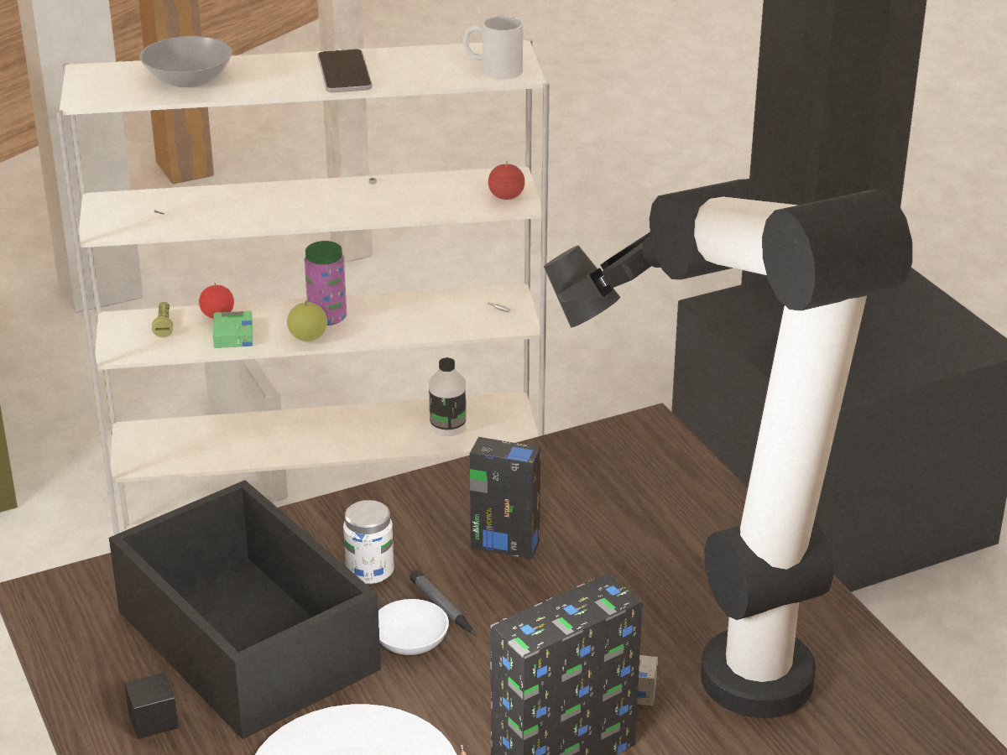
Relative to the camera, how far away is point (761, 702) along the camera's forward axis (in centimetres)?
227.1

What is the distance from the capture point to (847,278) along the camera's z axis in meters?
1.900

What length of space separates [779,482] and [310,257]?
1.515m

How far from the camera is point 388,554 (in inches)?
97.85

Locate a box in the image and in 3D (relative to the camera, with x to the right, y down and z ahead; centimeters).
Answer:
(567, 674), at (7.1, 32.8, 211.1)

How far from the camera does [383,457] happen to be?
358.1 cm

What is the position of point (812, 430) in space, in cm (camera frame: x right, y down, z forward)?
(33.3, 5.7, 205.4)

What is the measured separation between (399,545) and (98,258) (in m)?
2.133

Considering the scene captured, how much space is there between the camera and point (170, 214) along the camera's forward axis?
3.346 metres

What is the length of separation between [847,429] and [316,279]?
99.0 centimetres

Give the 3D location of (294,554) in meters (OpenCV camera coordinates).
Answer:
(-0.266, 0.224, 2.420)

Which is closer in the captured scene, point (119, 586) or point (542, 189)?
point (119, 586)

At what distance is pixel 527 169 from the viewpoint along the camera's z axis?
3.496 metres

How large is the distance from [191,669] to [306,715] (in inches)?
6.35

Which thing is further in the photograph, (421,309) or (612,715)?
(421,309)

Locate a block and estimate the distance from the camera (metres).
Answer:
(151, 705), 2.238 metres

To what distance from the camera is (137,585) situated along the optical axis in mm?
2366

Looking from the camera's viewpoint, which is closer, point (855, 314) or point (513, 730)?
point (855, 314)

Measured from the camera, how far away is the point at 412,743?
2.234m
